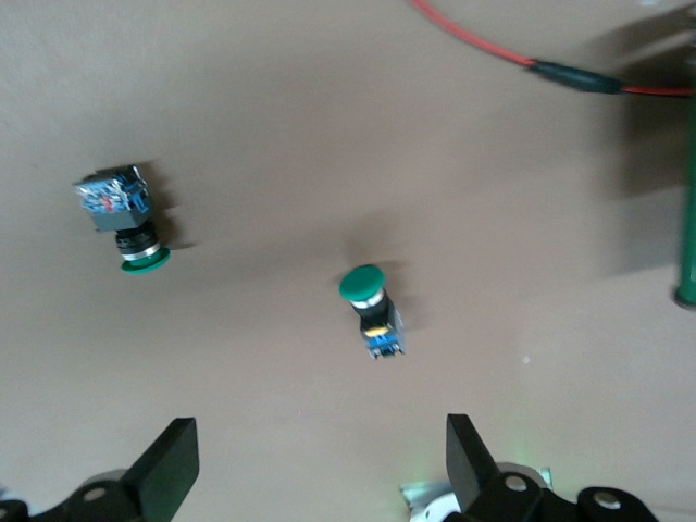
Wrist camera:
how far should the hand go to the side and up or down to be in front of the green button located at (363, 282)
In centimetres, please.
2.0 cm right / 3.4 cm up.
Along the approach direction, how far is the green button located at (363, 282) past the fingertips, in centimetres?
About 17.4 cm.
